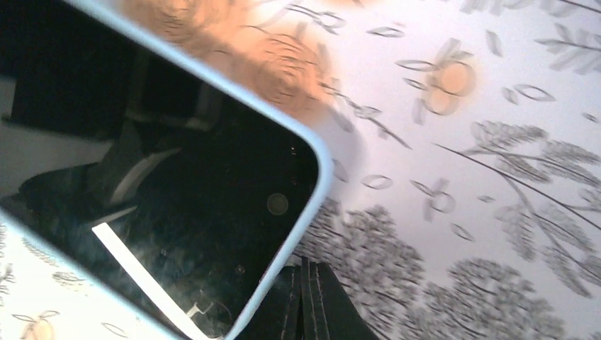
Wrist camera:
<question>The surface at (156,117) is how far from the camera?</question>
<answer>10 centimetres</answer>
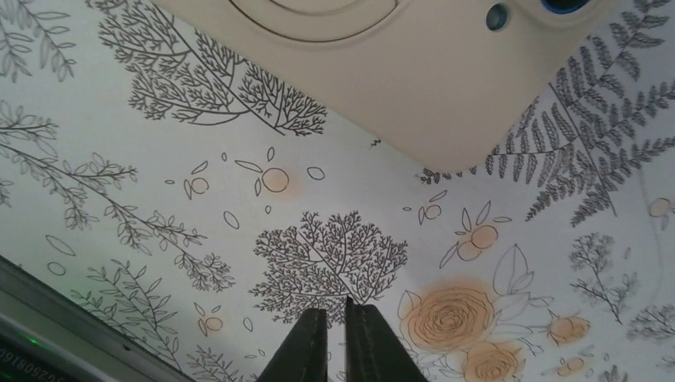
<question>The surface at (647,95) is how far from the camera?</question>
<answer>12 centimetres</answer>
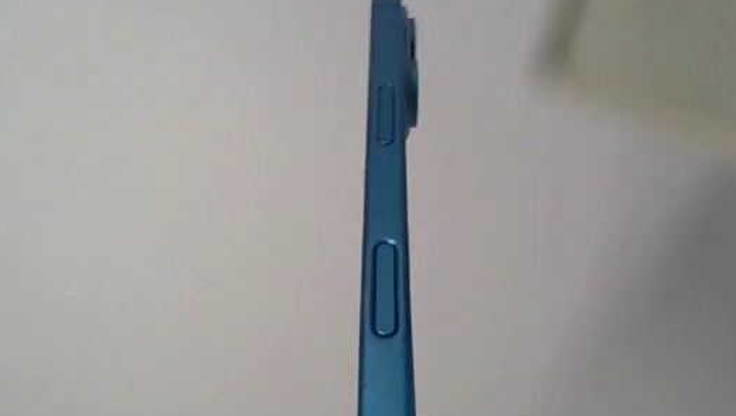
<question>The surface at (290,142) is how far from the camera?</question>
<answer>40 centimetres</answer>
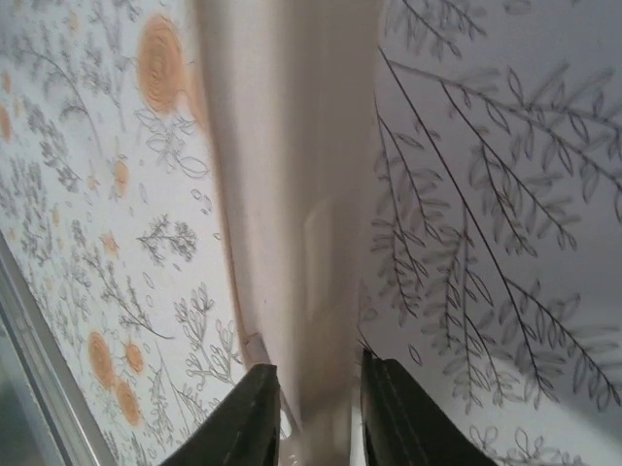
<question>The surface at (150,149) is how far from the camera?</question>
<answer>20 centimetres</answer>
